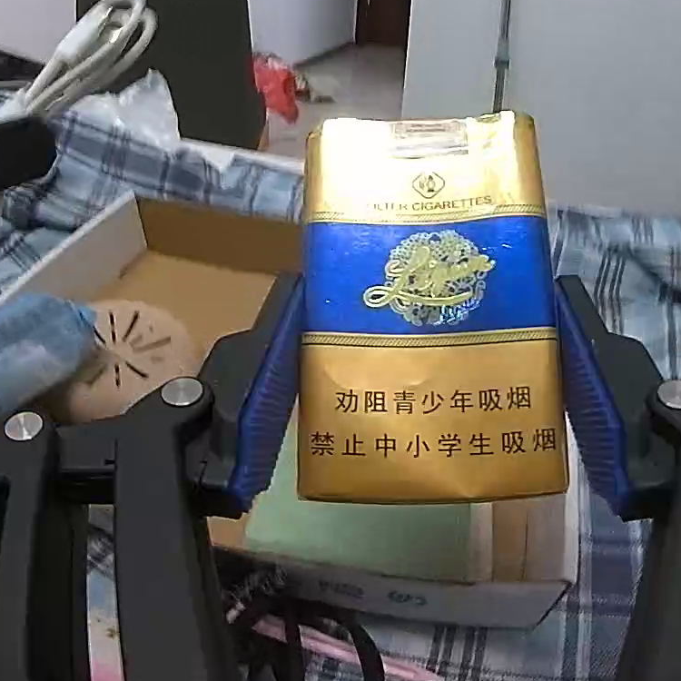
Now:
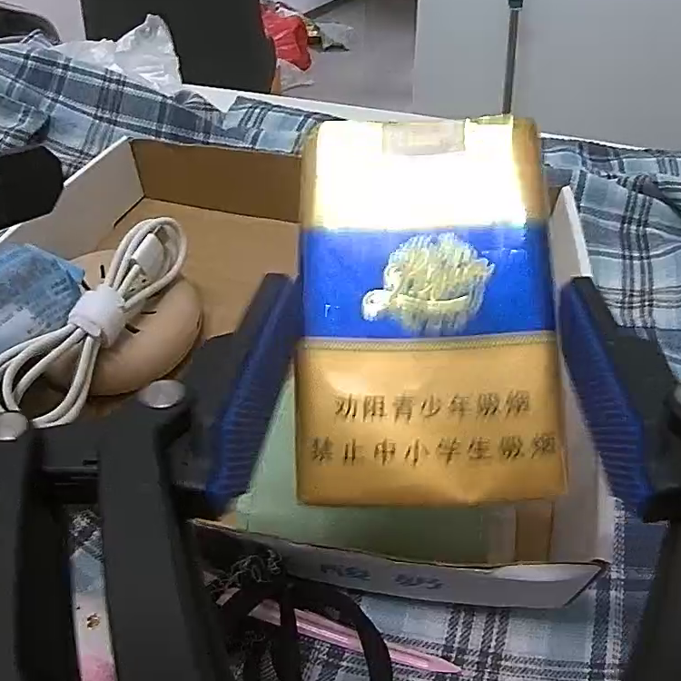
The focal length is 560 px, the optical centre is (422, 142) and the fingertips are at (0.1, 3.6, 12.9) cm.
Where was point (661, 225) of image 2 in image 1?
[633, 287]
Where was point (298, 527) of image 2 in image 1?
[300, 542]
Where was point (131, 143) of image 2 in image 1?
[136, 199]
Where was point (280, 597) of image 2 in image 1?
[283, 612]
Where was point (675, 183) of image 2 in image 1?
[647, 248]
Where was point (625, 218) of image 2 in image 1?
[598, 280]
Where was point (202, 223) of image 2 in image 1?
[201, 277]
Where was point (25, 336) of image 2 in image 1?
[40, 370]
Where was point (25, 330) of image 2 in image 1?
[40, 365]
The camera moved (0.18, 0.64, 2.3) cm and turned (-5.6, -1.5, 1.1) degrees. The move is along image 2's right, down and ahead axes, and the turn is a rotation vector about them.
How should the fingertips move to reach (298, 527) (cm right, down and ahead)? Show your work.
In image 1: (300, 542)
Lens distortion: too large to triangulate
Depth by eye: about 11.3 cm
Right of the camera: about -3.1 cm
Down from the camera: about 9.6 cm
Offset = (right, down, depth) - fingertips = (-3.1, 9.6, 11.3) - (0.1, 3.6, 12.9) = (-3.2, 6.0, -1.6) cm
Would the fingertips close on that exact spot? no
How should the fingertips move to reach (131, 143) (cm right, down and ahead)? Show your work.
In image 1: (136, 199)
Lens distortion: significant, but it mostly cancels in the depth
Corrected for the turn = (136, 199) rotated by (5.6, 1.5, -1.1) degrees = (156, 149)
Disparity in x = 156 - 131 = 25 px
Pixels from centre = 156 - 422 = -266 px
Depth = (focal length * move right - pixels from centre * move ahead) / disparity = (560 * 0.18 - (-266) * 2.3) / 25 = (100.8 - (-611.8)) / 25 = 712.6 / 25 = 28.5 cm
Right of the camera: about -16.4 cm
Down from the camera: about 0.0 cm
Offset = (right, down, depth) - fingertips = (-16.4, 0.0, 28.5) - (0.1, 3.6, 12.9) = (-16.5, -3.6, 15.6) cm
Would the fingertips close on that exact spot? no
